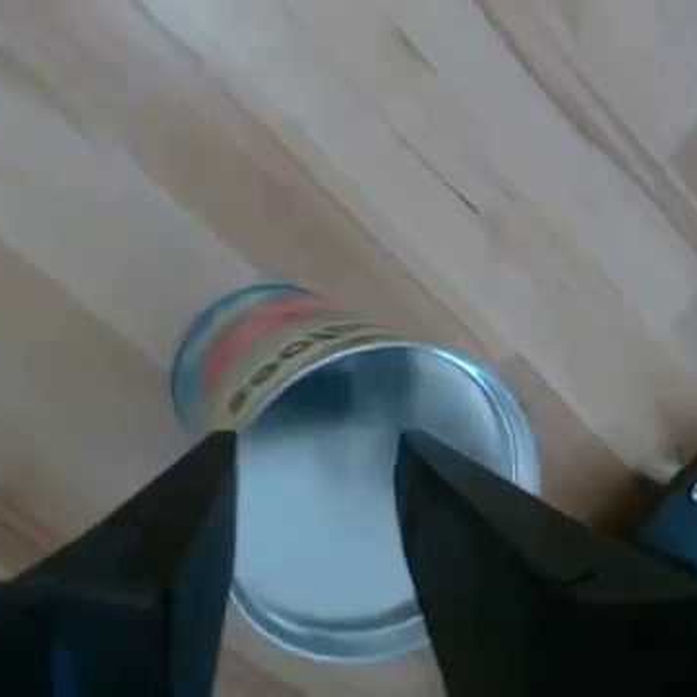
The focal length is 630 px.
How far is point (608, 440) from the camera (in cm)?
25.7
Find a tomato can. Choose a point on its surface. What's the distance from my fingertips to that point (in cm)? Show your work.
Where the fingertips would meet: pixel (319, 461), depth ≈ 10.9 cm
Tomato can: pixel (359, 483), depth ≈ 12.9 cm
Ahead = object depth − fingertip depth = 12.9 − 10.9 = 2.0 cm
Right of the fingertips ≈ 1.0 cm
Down from the fingertips ≈ 0.8 cm
Total distance = √(ahead² + right² + down²) = √(2.0² + 1.0² + 0.8²) = 2.4 cm
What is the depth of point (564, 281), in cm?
23.7
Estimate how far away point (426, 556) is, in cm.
9.1
